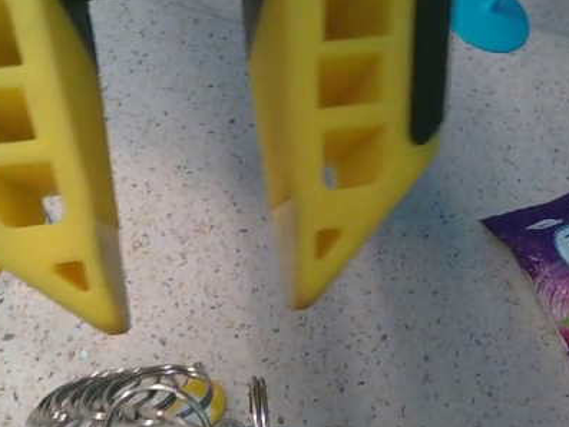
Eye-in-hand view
more distant: pixel <531, 73> or pixel <166, 205>	pixel <531, 73>
pixel <63, 103> camera range (inches)	3.3
farther of pixel <277, 346> and pixel <439, 202>	pixel <439, 202>
viewer distance to pixel <221, 285> (inches)	11.6
depth reading for pixel <422, 338> (inches)	12.3
pixel <422, 338> ↔ pixel <166, 205> distance (inches)	6.3
